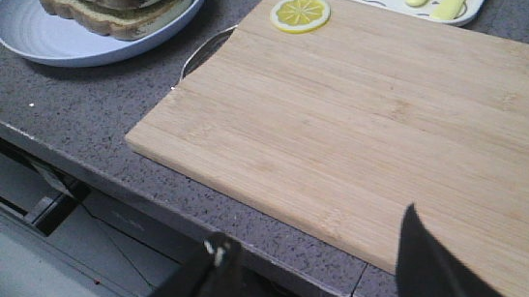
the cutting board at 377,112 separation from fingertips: 27.1 centimeters.
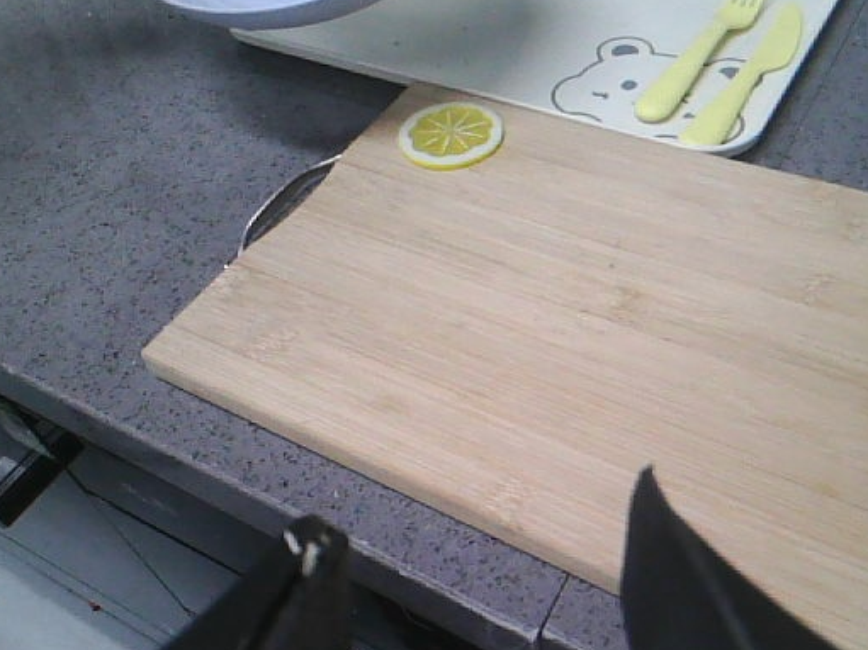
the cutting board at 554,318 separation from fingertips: 26.5 centimeters.
